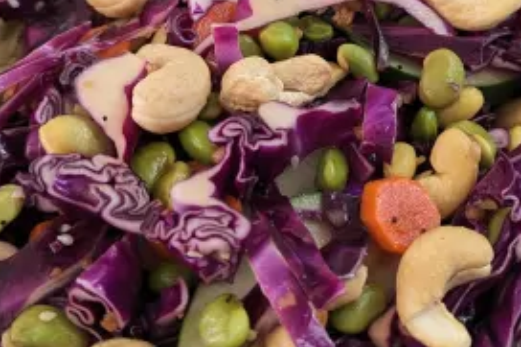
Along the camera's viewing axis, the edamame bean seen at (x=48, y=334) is 27 centimetres out.
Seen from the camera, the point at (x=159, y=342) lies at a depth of 28 centimetres.
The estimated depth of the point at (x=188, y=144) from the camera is 29 centimetres.
